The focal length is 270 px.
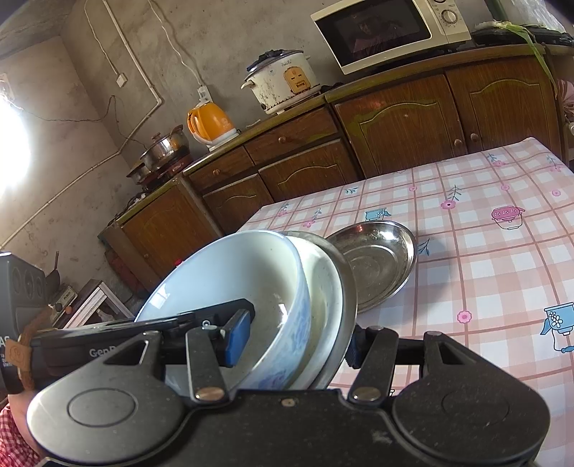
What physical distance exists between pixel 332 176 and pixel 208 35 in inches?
43.37

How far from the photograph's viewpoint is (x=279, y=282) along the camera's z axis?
15.4 cm

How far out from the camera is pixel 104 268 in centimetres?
173.9

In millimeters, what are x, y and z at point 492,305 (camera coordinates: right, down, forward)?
(241, 63, 241)

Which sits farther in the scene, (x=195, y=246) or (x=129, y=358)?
(x=195, y=246)

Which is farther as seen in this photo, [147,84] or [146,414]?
[147,84]

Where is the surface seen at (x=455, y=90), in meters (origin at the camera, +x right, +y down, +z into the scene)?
(0.460, -0.442, 0.525)

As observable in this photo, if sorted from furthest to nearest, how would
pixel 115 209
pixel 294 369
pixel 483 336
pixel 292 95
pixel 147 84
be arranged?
pixel 115 209, pixel 147 84, pixel 292 95, pixel 483 336, pixel 294 369

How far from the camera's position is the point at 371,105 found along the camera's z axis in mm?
667

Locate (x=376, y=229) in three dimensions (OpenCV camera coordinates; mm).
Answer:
(152, -39, 437)

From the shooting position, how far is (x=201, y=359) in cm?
7.1

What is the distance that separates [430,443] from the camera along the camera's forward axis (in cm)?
3.6

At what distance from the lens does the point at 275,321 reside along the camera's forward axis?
15.1 centimetres

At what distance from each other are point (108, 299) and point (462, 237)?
1.589 meters

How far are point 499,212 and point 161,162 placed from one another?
140.5 centimetres

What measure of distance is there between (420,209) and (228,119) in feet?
3.194

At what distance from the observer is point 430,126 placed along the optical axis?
24.78 inches

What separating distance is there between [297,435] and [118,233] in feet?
4.803

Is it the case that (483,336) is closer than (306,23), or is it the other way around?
(483,336)

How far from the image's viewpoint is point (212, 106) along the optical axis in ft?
3.453

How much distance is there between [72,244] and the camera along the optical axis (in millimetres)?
1535

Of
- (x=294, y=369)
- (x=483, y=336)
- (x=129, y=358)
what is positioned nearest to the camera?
(x=129, y=358)

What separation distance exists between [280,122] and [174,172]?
2.280ft
